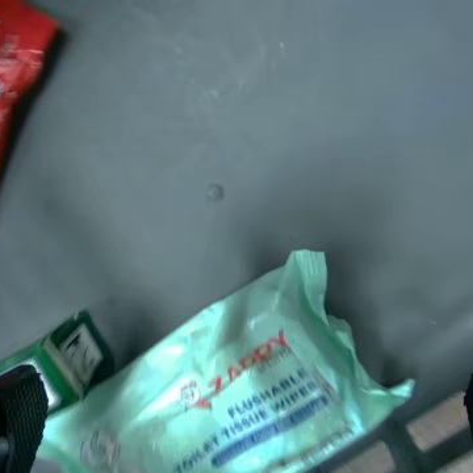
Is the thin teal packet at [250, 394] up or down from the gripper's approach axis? Down.
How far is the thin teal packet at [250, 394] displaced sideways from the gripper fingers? Left: 0.2 cm.
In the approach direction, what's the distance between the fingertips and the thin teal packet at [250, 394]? About 3.8 cm.
